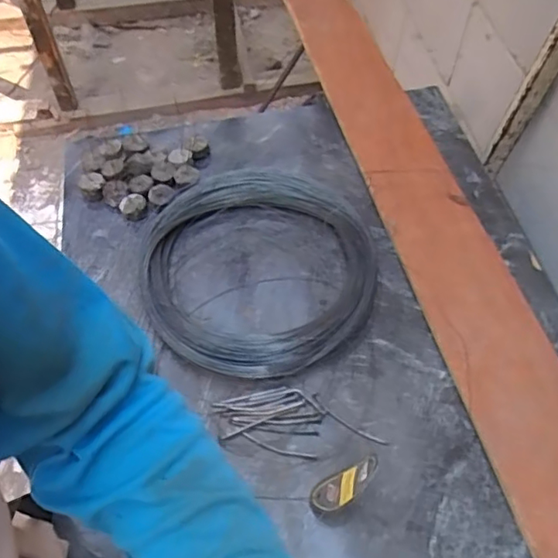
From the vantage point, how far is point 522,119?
0.903 metres

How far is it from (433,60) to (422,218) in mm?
669

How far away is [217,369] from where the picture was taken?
63.1 centimetres

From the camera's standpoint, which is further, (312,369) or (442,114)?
(442,114)

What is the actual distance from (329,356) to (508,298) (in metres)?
0.232

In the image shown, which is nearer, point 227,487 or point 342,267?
point 227,487

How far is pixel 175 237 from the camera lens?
73.5 cm

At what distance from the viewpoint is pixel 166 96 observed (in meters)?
1.949

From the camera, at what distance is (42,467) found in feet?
1.169

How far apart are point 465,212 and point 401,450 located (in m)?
0.340

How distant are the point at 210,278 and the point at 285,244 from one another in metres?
0.113

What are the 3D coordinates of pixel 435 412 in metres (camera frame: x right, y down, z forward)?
(0.172, 0.148, 0.629)

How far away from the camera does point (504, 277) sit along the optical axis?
71.8 cm

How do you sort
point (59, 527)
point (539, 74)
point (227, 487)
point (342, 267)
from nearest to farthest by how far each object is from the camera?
1. point (227, 487)
2. point (59, 527)
3. point (342, 267)
4. point (539, 74)

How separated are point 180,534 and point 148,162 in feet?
1.960

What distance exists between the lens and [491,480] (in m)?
0.587

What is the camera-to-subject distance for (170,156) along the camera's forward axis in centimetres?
81.2

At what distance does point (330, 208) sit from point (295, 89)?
1.244m

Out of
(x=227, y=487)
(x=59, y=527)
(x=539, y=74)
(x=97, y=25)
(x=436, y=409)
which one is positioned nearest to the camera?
(x=227, y=487)

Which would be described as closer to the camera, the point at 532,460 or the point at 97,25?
the point at 532,460

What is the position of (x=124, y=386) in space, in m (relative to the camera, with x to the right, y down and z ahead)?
(-0.096, 0.067, 0.346)

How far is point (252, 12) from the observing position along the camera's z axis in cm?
214.6

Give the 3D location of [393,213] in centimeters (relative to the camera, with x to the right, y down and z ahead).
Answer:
(15.7, -9.0, 78.1)
